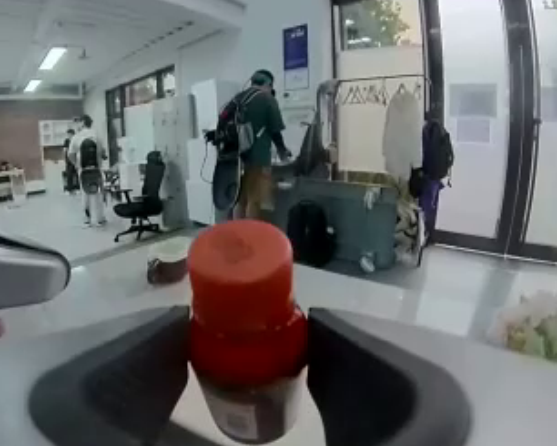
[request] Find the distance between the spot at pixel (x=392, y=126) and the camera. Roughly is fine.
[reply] 2.3 m.
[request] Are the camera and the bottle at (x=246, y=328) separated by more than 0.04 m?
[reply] Yep.
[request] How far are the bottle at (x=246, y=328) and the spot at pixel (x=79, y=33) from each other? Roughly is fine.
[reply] 4.5 m.
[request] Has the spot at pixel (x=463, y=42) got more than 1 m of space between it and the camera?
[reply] Yep.
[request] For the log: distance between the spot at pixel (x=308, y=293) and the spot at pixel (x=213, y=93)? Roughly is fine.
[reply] 2.8 m.
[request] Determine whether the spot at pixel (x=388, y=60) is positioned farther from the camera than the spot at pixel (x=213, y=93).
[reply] Nope.
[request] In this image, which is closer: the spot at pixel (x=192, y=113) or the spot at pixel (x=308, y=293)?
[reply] The spot at pixel (x=308, y=293).
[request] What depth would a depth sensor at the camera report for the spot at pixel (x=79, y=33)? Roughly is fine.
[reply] 2.6 m.
